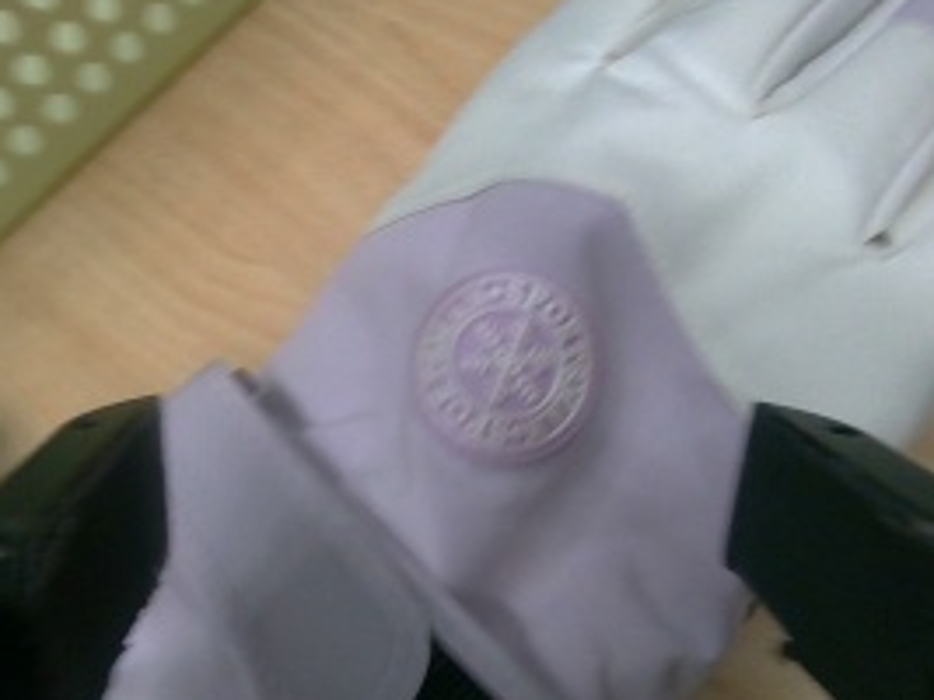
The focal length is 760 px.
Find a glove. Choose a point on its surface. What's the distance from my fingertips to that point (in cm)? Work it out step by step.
Where the fingertips would meet: at (433, 456), depth ≈ 11.2 cm
Glove: at (711, 225), depth ≈ 12.2 cm
Ahead = object depth - fingertip depth = 12.2 - 11.2 = 1.0 cm
Right of the fingertips ≈ 4.6 cm
Down from the fingertips ≈ -3.6 cm
Distance = √(ahead² + right² + down²) = √(1.0² + 4.6² + (-3.6)²) = 5.9 cm
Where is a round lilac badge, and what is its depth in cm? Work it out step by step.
Pixel: (505, 358)
Opposite edges: (505, 274), (505, 460)
Size in pixels = 460 - 274 = 186 px
True size ≈ 2.8 cm
Distance from the camera = focal length · true size / size in pixels = 760 · 2.8 / 186 = 11.4 cm
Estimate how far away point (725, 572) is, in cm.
10.8
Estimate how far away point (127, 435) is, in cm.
8.4
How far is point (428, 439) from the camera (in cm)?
11.4
